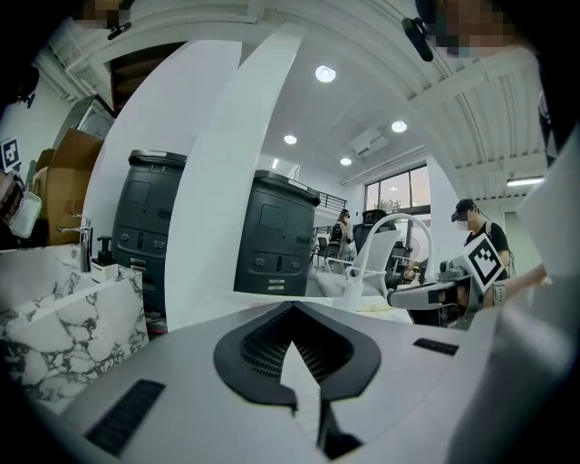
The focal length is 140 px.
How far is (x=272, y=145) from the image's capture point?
18.851 feet

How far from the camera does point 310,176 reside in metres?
6.571

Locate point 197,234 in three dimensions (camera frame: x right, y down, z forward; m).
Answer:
(-0.270, 0.002, 0.351)

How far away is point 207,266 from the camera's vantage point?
35.9cm

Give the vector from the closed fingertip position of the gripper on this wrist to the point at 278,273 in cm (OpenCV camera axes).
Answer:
(-7.7, 17.9, 66.8)

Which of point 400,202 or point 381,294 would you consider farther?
point 400,202

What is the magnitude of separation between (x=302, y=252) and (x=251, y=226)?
1.196 feet

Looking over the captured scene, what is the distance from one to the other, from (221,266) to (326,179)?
293.09 inches

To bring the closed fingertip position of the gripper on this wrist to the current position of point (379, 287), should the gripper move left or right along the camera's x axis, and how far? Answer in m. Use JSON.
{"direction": "right", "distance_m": 0.631}

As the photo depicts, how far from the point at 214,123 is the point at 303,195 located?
0.604m

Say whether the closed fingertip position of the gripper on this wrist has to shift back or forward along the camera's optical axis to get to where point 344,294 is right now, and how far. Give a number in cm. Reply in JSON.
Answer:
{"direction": "forward", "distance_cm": 30.6}

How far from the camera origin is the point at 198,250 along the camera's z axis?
0.351 m

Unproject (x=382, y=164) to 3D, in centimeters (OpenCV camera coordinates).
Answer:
(429.9, -322.2, 526.1)

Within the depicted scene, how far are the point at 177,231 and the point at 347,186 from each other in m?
8.255

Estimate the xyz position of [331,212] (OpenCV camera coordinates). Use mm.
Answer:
(2162, -1117, 7043)

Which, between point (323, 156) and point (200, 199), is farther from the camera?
point (323, 156)

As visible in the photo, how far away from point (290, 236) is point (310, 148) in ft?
21.685

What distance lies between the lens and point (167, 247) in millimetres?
324

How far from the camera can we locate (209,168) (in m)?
0.357

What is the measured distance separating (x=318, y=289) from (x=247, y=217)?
2.354 ft

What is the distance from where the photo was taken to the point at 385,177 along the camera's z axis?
585.7cm

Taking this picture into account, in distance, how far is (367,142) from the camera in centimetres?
477.6

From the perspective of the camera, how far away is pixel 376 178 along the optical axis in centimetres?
622.3

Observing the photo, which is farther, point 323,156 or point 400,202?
point 323,156

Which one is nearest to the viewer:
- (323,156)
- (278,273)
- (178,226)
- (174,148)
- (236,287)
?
(178,226)

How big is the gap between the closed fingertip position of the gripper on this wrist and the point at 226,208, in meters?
0.354

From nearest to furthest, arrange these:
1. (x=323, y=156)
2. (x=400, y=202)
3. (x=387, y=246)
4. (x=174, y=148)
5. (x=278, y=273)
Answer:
(x=278, y=273) → (x=387, y=246) → (x=174, y=148) → (x=400, y=202) → (x=323, y=156)
